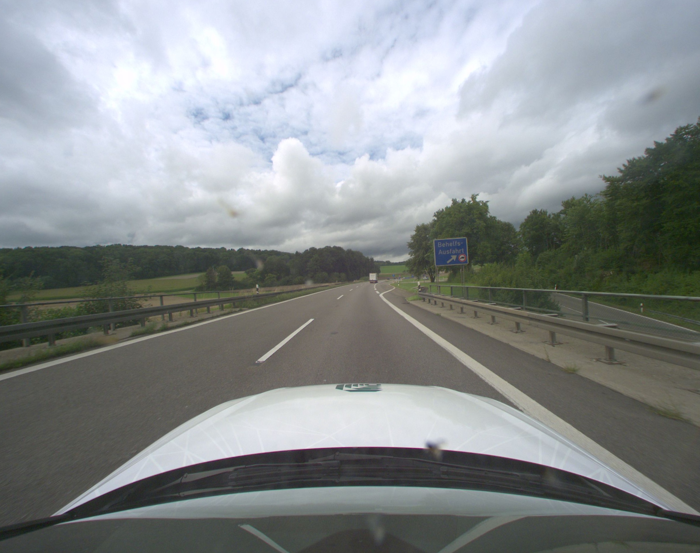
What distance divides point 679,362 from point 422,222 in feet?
234

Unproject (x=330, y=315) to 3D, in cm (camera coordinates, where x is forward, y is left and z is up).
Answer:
(1195, 81, -168)

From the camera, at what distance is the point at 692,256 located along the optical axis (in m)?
27.9

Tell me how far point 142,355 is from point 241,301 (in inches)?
416

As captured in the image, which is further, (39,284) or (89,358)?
(39,284)

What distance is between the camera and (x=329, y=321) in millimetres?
10257

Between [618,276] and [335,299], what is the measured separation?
40605mm

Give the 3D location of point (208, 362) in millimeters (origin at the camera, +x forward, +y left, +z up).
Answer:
(5217, 2627, -1586)

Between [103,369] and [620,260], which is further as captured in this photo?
[620,260]

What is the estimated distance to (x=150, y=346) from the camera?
6.46 metres

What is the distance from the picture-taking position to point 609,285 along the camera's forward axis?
37040 mm

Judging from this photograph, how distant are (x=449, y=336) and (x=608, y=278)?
45.8 metres

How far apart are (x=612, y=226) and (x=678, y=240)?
13065 mm

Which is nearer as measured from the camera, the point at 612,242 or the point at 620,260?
the point at 620,260

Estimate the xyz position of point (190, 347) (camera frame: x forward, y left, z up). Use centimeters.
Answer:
(644, 366, -161)

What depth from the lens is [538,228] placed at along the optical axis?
6557 centimetres

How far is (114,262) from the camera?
12469mm

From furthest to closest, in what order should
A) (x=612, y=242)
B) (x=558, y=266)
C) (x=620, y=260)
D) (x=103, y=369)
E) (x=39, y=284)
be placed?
(x=558, y=266)
(x=612, y=242)
(x=620, y=260)
(x=39, y=284)
(x=103, y=369)

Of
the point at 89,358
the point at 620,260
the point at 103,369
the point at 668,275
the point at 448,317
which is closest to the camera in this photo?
the point at 103,369

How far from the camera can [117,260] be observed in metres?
12.6

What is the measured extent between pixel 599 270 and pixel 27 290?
2192 inches

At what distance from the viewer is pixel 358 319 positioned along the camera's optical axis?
10511 mm

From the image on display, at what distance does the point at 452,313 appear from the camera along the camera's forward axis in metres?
11.1
